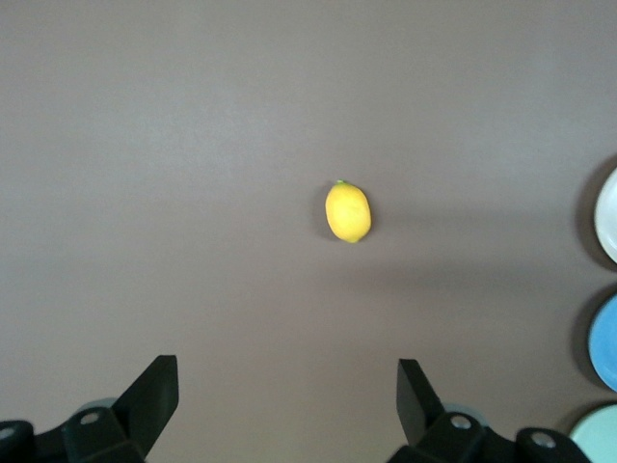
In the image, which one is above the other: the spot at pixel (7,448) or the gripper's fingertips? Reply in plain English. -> The gripper's fingertips appear above the spot at pixel (7,448) in the image.
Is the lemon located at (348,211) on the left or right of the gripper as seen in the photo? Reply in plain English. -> The lemon located at (348,211) is positioned to the gripper's right.
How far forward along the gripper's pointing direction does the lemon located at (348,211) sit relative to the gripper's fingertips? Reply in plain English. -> Counting only the direction the gripper points, the lemon located at (348,211) is ahead of the jaw tips by 14.4in.
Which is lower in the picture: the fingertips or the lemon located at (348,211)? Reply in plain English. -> The fingertips are lower in the picture.
